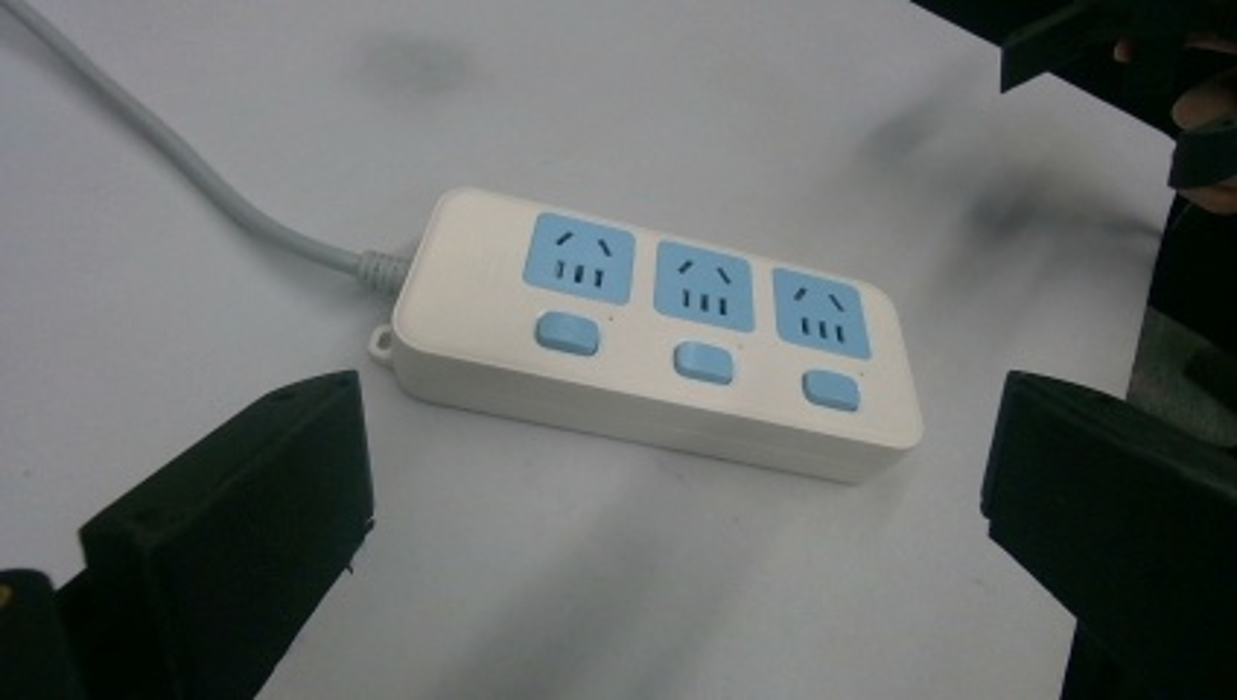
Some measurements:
I'd like the real length of the white power strip at pixel [584, 325], please. Tell me briefly.

Maybe 164 mm.

How far is the white power strip at pixel [584, 325] from where the picture was taken? Tell me briefly.

That's 189 mm.

